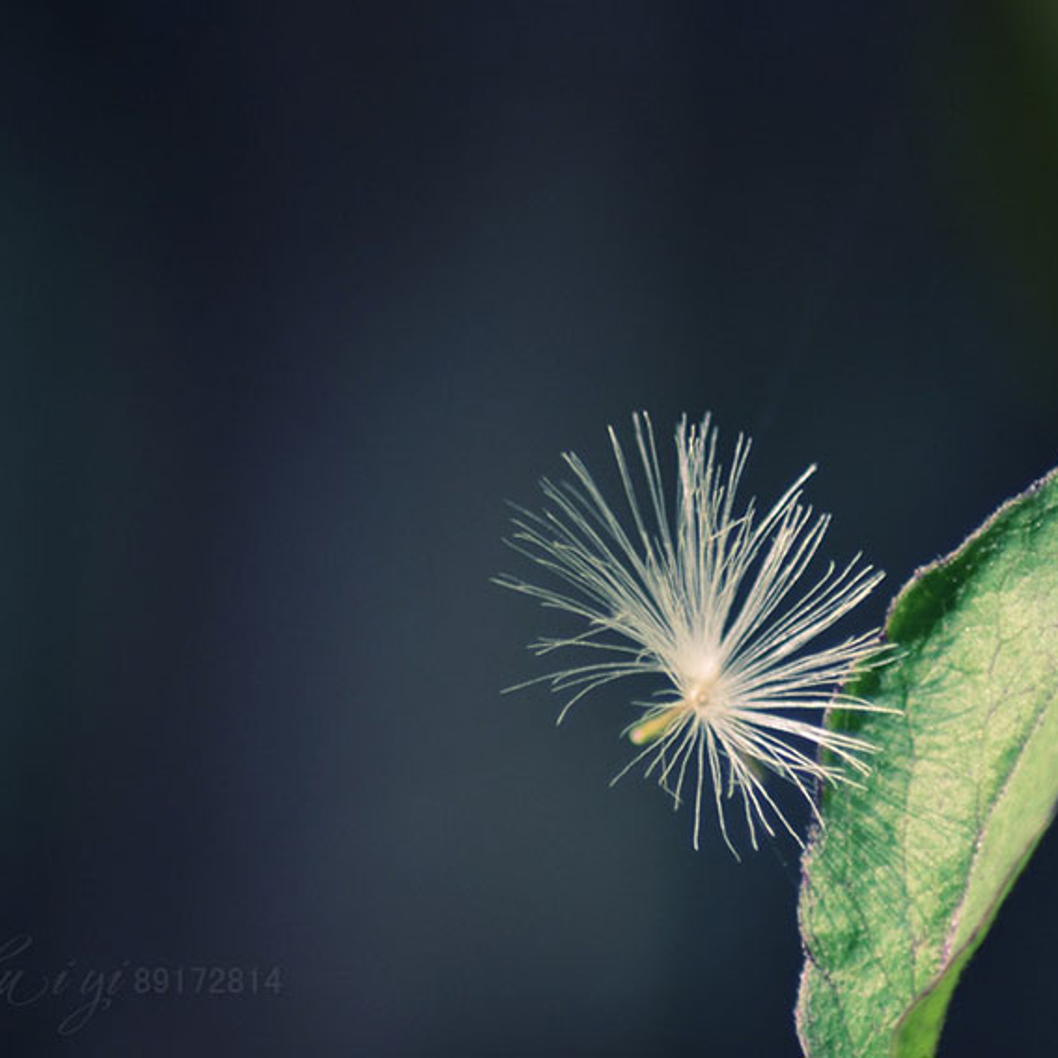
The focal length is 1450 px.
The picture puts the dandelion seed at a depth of 0.046m.
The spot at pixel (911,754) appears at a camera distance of 0.036m.
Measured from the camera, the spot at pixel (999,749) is 0.035m away.
